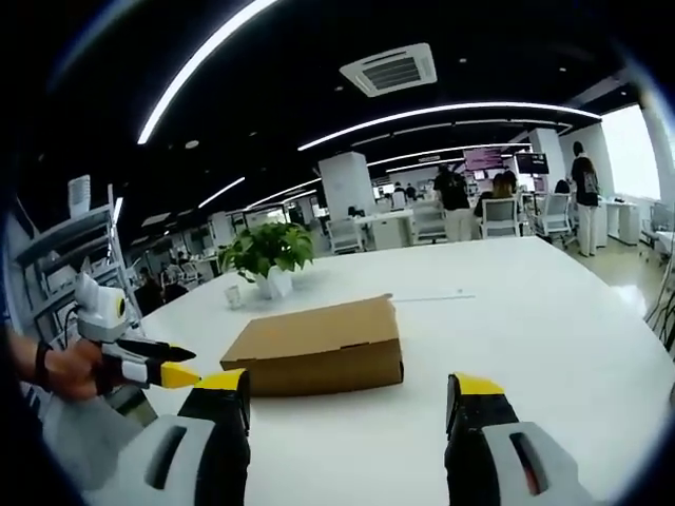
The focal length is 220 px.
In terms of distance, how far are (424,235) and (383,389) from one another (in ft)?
10.19

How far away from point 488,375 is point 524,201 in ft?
12.81

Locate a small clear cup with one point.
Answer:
[233, 296]

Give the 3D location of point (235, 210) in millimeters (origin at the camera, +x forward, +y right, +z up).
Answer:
(5434, -3070, 1648)

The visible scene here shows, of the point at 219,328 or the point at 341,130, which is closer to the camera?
the point at 219,328

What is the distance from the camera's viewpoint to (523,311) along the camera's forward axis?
367 millimetres

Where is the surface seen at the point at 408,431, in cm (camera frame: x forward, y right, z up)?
(22.0, 7.7, -20.4)

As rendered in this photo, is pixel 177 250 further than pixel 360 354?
Yes

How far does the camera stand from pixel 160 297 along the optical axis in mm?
2099

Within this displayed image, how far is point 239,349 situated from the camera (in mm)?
343

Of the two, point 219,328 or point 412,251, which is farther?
point 412,251

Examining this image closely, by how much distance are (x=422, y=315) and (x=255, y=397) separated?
394mm

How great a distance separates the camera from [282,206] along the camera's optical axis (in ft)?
18.10

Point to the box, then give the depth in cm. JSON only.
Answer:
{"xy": [321, 346], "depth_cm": 31.1}

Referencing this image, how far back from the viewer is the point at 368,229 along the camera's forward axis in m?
3.66

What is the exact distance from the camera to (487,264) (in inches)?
26.40

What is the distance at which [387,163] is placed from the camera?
5.56 meters

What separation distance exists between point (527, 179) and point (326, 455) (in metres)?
4.15

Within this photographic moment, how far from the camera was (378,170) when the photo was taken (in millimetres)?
5702
